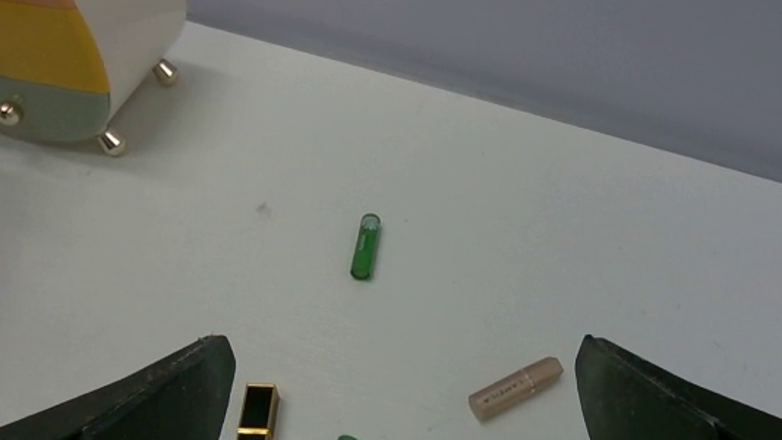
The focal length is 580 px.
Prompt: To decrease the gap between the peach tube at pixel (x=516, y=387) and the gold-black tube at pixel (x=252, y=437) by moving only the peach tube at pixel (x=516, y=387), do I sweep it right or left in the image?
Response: left

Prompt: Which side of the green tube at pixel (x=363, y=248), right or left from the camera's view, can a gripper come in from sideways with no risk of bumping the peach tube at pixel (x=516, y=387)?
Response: left

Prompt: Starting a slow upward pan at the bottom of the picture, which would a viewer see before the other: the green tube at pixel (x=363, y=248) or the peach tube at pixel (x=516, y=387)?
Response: the peach tube

